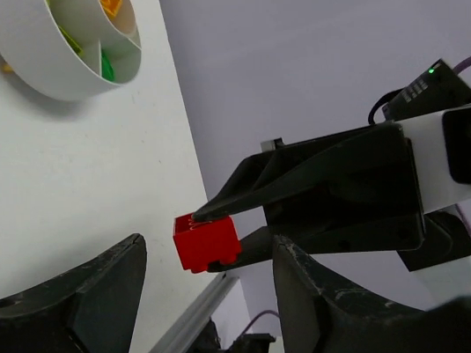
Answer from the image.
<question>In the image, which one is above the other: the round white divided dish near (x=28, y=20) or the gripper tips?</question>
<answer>the round white divided dish near (x=28, y=20)</answer>
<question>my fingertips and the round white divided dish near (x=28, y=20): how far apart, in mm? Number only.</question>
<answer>287</answer>
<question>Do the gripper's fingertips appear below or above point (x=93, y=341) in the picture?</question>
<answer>above</answer>
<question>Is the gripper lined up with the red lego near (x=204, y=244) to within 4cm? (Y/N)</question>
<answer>Y</answer>
